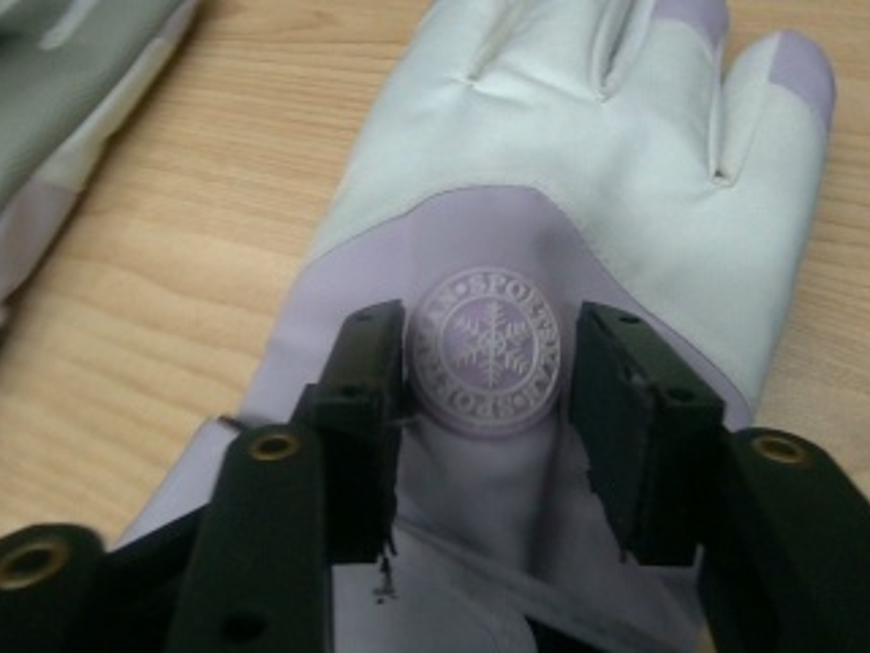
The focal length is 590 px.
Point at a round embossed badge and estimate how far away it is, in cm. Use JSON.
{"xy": [482, 333], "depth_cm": 9.8}
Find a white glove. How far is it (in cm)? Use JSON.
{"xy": [599, 186], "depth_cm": 13.1}
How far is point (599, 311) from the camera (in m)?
0.096
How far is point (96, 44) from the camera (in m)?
0.183
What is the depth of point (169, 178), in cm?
18.4
